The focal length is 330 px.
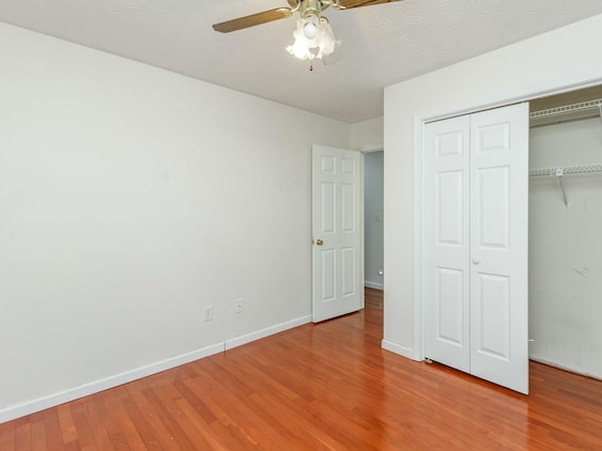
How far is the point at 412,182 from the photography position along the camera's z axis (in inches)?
111

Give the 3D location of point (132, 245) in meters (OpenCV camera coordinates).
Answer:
(-1.32, 0.15, 2.61)

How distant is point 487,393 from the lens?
2.27 meters

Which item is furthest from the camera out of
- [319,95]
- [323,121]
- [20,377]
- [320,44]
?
[323,121]

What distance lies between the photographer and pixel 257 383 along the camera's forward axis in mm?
2507

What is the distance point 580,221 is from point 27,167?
4.06 meters

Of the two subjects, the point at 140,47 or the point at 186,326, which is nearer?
the point at 140,47

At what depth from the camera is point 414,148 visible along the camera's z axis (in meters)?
2.79

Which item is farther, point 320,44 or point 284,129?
point 284,129

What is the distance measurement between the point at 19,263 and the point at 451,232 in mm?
3092

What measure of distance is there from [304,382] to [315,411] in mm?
382

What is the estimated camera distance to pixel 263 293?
11.3 feet

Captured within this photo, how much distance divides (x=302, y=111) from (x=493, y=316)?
278 centimetres

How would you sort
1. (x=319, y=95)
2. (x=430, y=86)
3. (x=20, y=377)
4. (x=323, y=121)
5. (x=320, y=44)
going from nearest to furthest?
(x=320, y=44)
(x=20, y=377)
(x=430, y=86)
(x=319, y=95)
(x=323, y=121)

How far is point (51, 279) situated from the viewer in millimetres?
2285

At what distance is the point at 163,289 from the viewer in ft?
9.06

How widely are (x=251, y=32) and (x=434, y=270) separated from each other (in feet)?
7.51

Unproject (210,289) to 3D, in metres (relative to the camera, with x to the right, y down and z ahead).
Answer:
(-0.83, 0.58, 3.04)

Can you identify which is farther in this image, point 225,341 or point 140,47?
point 225,341

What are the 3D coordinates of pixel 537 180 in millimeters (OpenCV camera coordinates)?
(2048, -394, 2737)

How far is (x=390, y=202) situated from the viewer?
3.02 metres

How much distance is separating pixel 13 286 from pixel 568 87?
3.78 meters

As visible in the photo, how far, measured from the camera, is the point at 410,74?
2.73 meters
